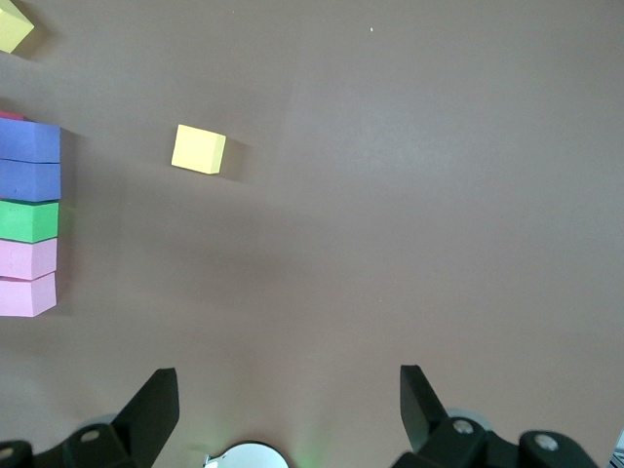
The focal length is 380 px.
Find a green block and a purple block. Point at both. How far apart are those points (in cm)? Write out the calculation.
Green block: at (26, 221), depth ~ 58.9 cm
Purple block: at (24, 260), depth ~ 60.1 cm
Offset in the image plane ~ 6.4 cm
Depth offset = 60.1 - 58.9 = 1.2 cm
Straight-line distance = sqrt(offset in the image plane**2 + depth offset**2) = sqrt(6.4**2 + 1.2**2) = 6.5 cm
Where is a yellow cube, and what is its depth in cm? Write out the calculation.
Location: (198, 151)
Edges: (175, 144), (221, 155)
Span in the image = sqrt((221 - 175)**2 + (155 - 144)**2) = 47 px
True span ~ 7.1 cm
Distance from the camera = focal length * true span / span in the image = 380 * 7.1 / 47 = 57.4 cm
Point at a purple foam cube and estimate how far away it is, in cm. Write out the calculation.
Location: (24, 297)
Edges: (27, 281), (28, 316)
Span in the image = sqrt((28 - 27)**2 + (316 - 281)**2) = 35 px
True span ~ 6.0 cm
Distance from the camera = focal length * true span / span in the image = 380 * 6.0 / 35 = 65.1 cm
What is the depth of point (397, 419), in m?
0.723
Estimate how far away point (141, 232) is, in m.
0.655
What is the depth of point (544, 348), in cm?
69.6
